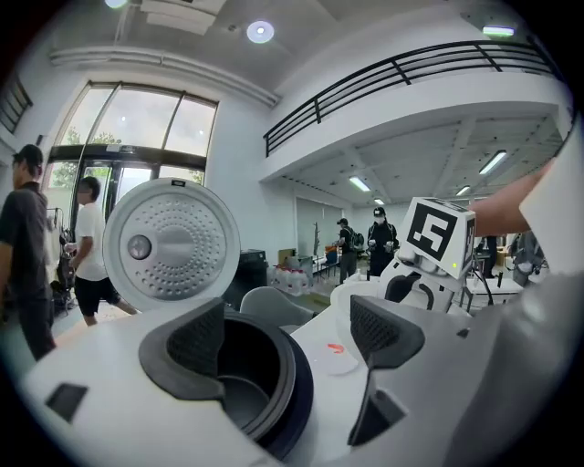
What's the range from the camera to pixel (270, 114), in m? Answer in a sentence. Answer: In camera coordinates, pixel (270, 114) has a depth of 3.523 m.
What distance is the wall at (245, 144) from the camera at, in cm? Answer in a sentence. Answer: The wall at (245, 144) lies at roughly 309.5 cm from the camera.
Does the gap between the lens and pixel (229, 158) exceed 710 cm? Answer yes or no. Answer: No.
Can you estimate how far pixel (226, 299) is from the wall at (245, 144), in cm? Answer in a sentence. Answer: A straight line from the wall at (245, 144) to pixel (226, 299) would be 350.0 cm long.
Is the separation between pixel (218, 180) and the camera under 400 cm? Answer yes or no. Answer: Yes.
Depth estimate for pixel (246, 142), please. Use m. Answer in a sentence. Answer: The depth of pixel (246, 142) is 3.125 m.
